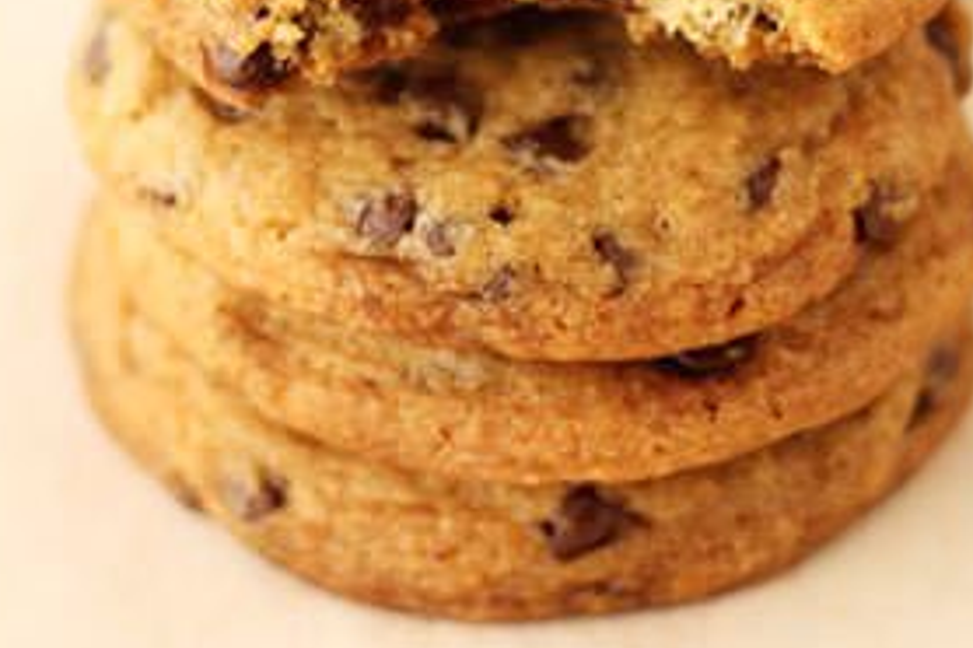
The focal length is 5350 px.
the partially visible cookie at <495, 520> z distance from camera: 18.2 inches
